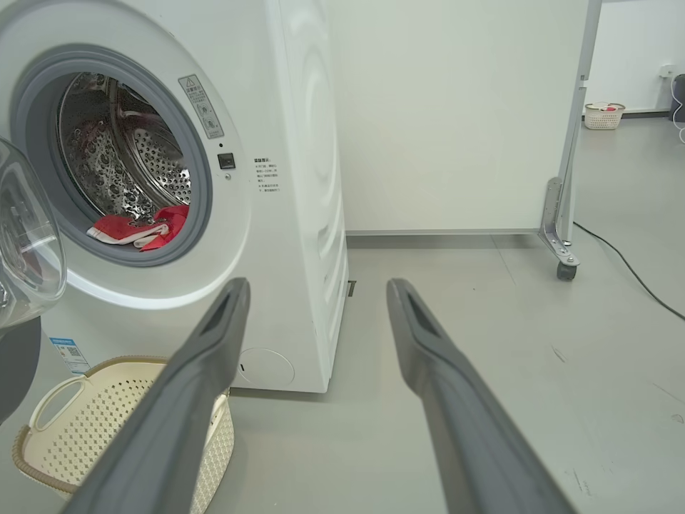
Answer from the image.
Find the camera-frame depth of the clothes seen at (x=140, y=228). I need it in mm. 618mm, roughly.
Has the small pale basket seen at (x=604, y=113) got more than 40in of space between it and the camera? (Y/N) Y.
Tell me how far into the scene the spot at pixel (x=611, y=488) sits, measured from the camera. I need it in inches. About 20.5in from the camera.
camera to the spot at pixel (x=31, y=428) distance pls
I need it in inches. Roughly 17.6in from the viewpoint.
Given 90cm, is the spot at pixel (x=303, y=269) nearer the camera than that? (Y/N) Y.
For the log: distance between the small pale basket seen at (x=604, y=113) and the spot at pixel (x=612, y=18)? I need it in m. Around 0.558m, point to point.
